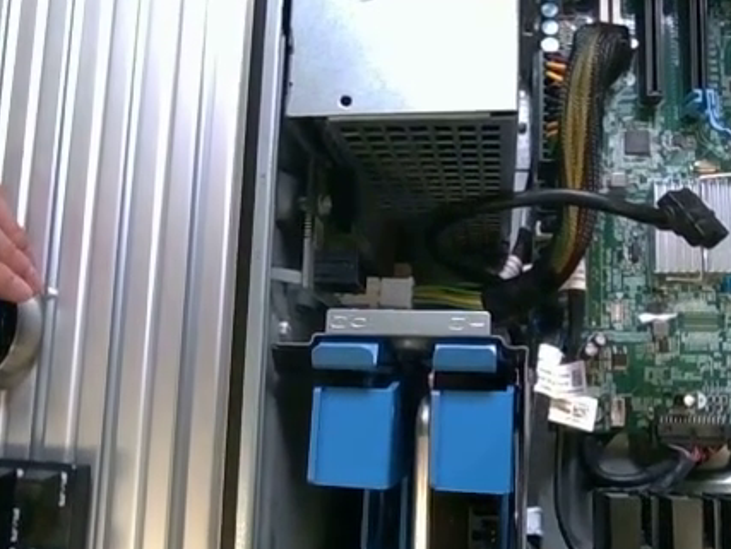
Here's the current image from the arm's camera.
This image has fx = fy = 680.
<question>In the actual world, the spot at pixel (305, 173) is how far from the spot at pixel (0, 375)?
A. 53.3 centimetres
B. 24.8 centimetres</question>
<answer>B. 24.8 centimetres</answer>
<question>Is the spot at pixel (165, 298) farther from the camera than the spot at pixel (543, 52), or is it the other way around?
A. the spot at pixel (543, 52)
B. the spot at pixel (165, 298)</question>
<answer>B. the spot at pixel (165, 298)</answer>
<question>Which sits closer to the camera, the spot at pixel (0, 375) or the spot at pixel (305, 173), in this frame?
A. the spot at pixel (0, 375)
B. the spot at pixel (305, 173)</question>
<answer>B. the spot at pixel (305, 173)</answer>
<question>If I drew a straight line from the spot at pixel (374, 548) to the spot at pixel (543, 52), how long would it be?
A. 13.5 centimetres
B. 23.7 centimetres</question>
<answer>B. 23.7 centimetres</answer>
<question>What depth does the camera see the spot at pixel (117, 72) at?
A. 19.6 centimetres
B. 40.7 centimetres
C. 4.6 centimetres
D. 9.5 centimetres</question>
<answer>B. 40.7 centimetres</answer>
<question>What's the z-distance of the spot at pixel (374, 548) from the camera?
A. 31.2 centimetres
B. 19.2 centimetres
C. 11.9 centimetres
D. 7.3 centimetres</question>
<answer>B. 19.2 centimetres</answer>
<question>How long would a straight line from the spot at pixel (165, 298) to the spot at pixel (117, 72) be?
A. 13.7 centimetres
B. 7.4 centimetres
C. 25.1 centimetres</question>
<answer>A. 13.7 centimetres</answer>
